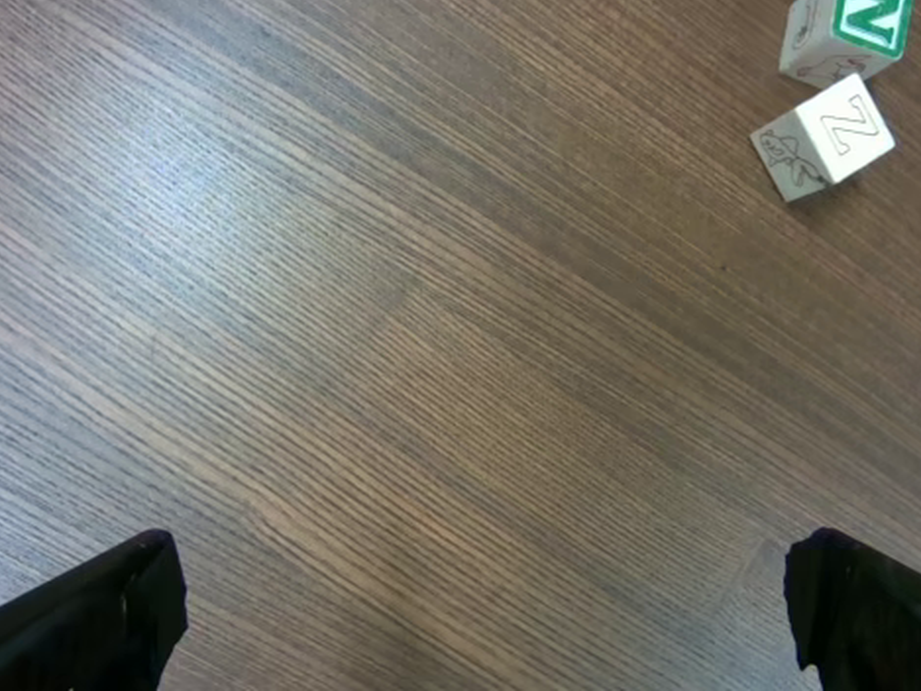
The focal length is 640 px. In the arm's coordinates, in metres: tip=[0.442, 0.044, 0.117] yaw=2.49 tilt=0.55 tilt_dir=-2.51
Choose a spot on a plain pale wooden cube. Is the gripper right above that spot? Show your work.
Plain pale wooden cube: pixel (829, 138)
Going straight down, the gripper lands at: (429, 459)
Gap right in the picture: about 0.137 m
Gap up in the picture: about 0.114 m
Picture right, in the arm's axes = (cos(yaw), sin(yaw)) = (cos(2.49), sin(2.49)) = (-0.795, 0.606)
Picture up, in the arm's axes = (-sin(yaw), cos(yaw)) = (-0.606, -0.795)
Move = gap right * picture right + gap up * picture up = 0.137 * (-0.795, 0.606) + 0.114 * (-0.606, -0.795) = (-0.178, -0.008) m
Target = tip + move = (0.442, 0.044) + (-0.178, -0.008) = (0.264, 0.036) m
Distance to move = sqrt((-0.178)^2 + (-0.008)^2) = 0.178 m
Lined up (within 0.02 m)? 0.178 >= 0.02, so no
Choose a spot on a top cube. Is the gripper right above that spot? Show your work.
Top cube: pixel (851, 16)
Going straight down, the gripper lands at: (429, 459)
Gap right in the picture: about 0.144 m
Gap up in the picture: about 0.159 m
Picture right, in the arm's axes = (cos(yaw), sin(yaw)) = (cos(2.49), sin(2.49)) = (-0.795, 0.606)
Picture up, in the arm's axes = (-sin(yaw), cos(yaw)) = (-0.606, -0.795)
Move = gap right * picture right + gap up * picture up = 0.144 * (-0.795, 0.606) + 0.159 * (-0.606, -0.795) = (-0.211, -0.039) m
Target = tip + move = (0.442, 0.044) + (-0.211, -0.039) = (0.231, 0.005) m
Distance to move = sqrt((-0.211)^2 + (-0.039)^2) = 0.215 m
Lined up (within 0.02 m)? 0.215 >= 0.02, so no
